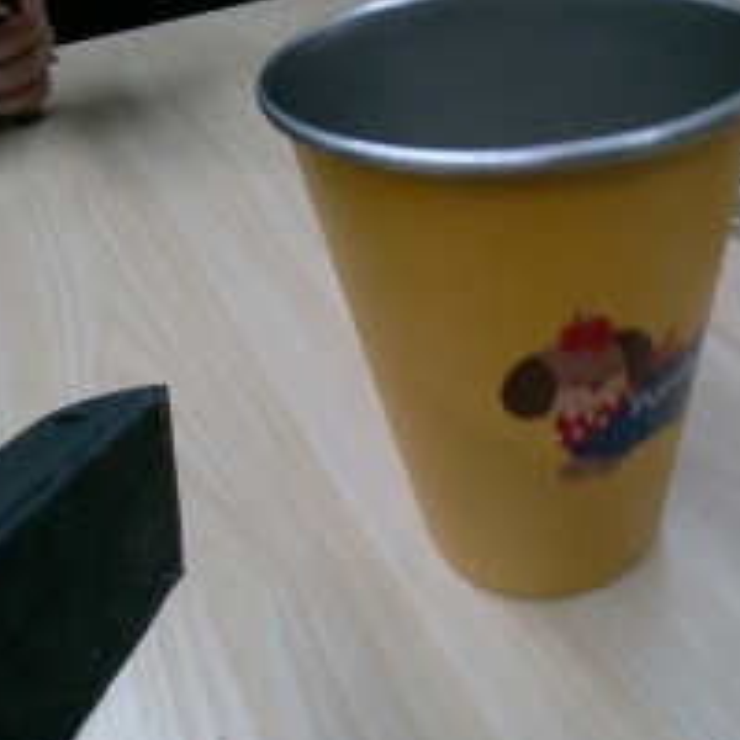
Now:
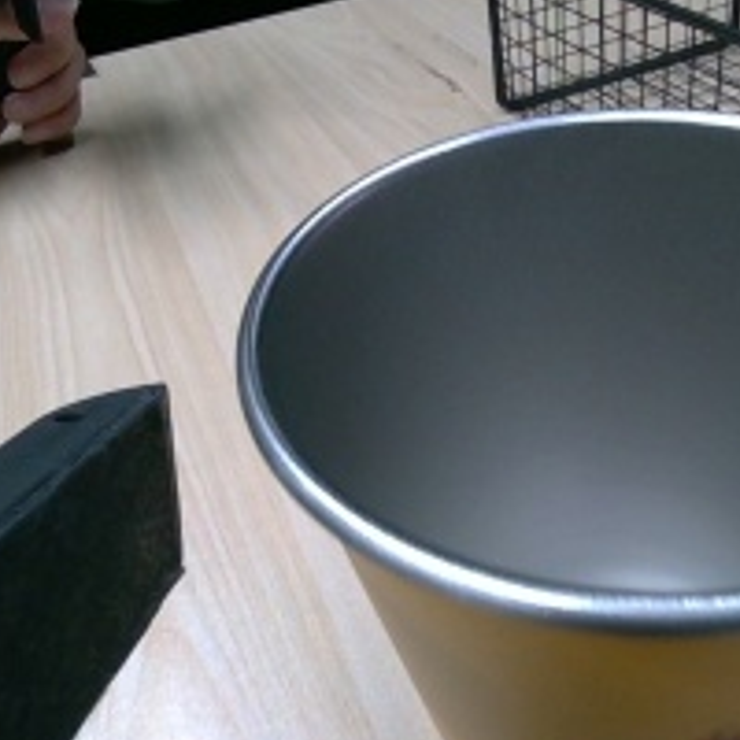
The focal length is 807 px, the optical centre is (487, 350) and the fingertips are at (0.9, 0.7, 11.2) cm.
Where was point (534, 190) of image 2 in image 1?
[455, 33]
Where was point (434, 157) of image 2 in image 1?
[383, 9]
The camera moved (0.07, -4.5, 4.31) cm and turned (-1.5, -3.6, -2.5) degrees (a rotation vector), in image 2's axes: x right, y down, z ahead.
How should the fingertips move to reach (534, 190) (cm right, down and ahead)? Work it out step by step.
In image 1: (455, 33)
Lens distortion: small
Without the rotation = (455, 33) rotated by (1.5, 3.6, 2.5) degrees = (520, 8)
Parallax in y = 8 − 190 = -182 px
Pixels from centre = 8 − 350 = -342 px
Depth = (focal length × move down − pixels from centre × move ahead) / parallax = (807 × (-4.5) − (-342) × 4.31) / (-182) = (-3631.5 − (-1474.02)) / (-182) = -2157.48 / (-182) = 11.9 cm
Right of the camera = (x − centre x) × depth / focal length = (534 − 487) × 11.9 / 807 = 0.7 cm
Down from the camera = (y − centre y) × depth / focal length = (190 − 350) × 11.9 / 807 = -2.4 cm
Offset = (right, down, depth) − fingertips = (0.7, -2.4, 11.9) − (0.9, 0.7, 11.2) = (-0.2, -3.1, 0.7) cm
Would the fingertips close on that exact spot? no
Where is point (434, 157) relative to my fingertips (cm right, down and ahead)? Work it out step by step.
In image 1: (383, 9)
Lens distortion: small
Without the rotation = (383, 9) rotated by (1.5, 3.6, 2.5) degrees = (449, -17)
Parallax in y = -17 − 157 = -174 px
Pixels from centre = -17 − 350 = -367 px
Depth = (focal length × move down − pixels from centre × move ahead) / parallax = (807 × (-4.5) − (-367) × 4.31) / (-174) = (-3631.5 − (-1581.77)) / (-174) = -2049.73 / (-174) = 11.8 cm
Right of the camera = (x − centre x) × depth / focal length = (434 − 487) × 11.8 / 807 = -0.8 cm
Down from the camera = (y − centre y) × depth / focal length = (157 − 350) × 11.8 / 807 = -2.8 cm
Offset = (right, down, depth) − fingertips = (-0.8, -2.8, 11.8) − (0.9, 0.7, 11.2) = (-1.7, -3.5, 0.6) cm
Would the fingertips close on that exact spot? no
